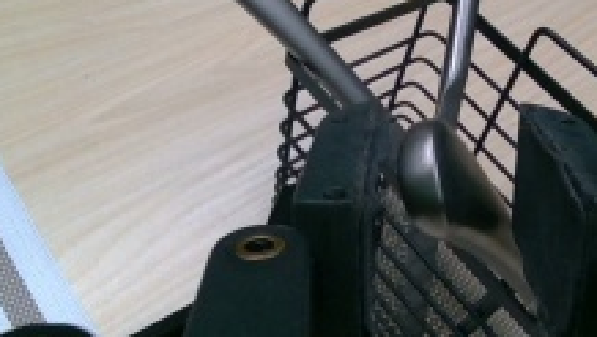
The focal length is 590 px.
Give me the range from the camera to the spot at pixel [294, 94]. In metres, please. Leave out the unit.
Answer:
0.224
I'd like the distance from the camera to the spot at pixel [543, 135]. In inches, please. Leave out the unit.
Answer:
3.5
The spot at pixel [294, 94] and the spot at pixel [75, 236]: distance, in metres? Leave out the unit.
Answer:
0.140
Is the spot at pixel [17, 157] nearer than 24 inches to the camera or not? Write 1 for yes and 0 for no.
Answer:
1
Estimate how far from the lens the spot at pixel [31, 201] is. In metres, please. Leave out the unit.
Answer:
0.309
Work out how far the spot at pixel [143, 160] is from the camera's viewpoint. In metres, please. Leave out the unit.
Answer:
0.327
